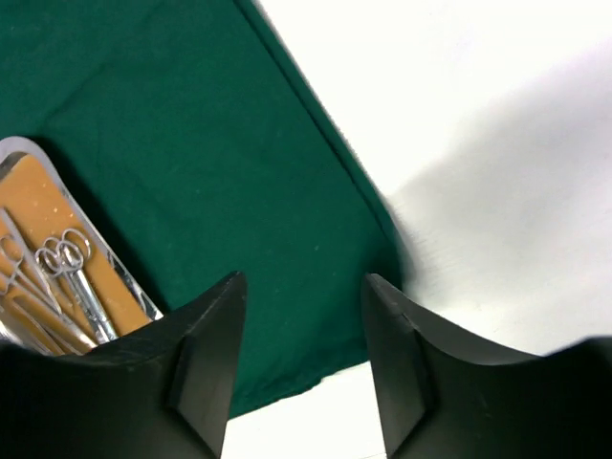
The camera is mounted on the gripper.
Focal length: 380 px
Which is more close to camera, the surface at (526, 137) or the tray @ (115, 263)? surface at (526, 137)
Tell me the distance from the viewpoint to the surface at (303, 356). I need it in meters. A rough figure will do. 0.29
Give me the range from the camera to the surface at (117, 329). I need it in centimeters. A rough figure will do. 32
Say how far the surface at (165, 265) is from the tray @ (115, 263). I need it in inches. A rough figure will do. 2
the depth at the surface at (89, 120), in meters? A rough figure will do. 0.27
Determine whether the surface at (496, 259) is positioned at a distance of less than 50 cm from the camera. Yes
